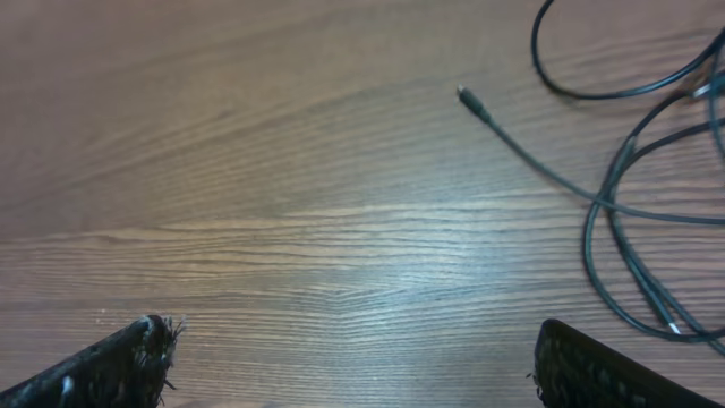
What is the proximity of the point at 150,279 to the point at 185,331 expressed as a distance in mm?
69

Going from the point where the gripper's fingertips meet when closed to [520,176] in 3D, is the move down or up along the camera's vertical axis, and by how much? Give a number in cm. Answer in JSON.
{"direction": "up", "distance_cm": 5.6}

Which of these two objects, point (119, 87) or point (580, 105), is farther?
point (119, 87)

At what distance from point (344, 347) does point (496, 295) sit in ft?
0.422

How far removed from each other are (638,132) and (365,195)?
223 millimetres

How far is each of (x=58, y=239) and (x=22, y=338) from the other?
0.351 ft

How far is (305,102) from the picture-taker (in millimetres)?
373

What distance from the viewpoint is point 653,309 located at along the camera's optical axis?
10.04 inches

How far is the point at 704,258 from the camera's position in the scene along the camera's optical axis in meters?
0.255

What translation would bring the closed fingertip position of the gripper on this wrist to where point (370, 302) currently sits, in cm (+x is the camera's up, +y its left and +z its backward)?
(-4.8, -1.0, -21.1)

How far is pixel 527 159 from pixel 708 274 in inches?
5.63

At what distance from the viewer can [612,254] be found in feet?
0.885

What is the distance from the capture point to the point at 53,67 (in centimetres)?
49.3

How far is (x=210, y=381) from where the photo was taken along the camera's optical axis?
1.063ft

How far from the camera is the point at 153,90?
43.4 centimetres

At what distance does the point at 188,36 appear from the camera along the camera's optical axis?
0.441 m

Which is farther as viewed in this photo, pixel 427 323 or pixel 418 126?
pixel 418 126

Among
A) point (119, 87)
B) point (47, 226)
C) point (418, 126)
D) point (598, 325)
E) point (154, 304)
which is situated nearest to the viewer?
point (598, 325)

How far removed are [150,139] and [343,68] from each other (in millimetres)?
235

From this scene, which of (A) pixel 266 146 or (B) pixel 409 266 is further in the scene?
(A) pixel 266 146

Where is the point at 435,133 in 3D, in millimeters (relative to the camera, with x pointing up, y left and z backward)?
(62, -68, -329)

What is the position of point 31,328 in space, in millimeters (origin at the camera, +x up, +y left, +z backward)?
(-134, 350, -389)

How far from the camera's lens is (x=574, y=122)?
0.300 meters

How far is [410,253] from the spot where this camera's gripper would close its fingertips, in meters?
0.217

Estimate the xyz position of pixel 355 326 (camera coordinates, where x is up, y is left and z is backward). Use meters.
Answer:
(-0.103, 0.003, -0.304)

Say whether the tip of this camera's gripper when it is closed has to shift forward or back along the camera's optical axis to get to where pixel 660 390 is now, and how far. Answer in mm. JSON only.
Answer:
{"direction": "back", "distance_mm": 33}

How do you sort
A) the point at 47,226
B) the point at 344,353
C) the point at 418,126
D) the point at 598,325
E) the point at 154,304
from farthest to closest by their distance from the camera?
the point at 47,226, the point at 154,304, the point at 418,126, the point at 344,353, the point at 598,325
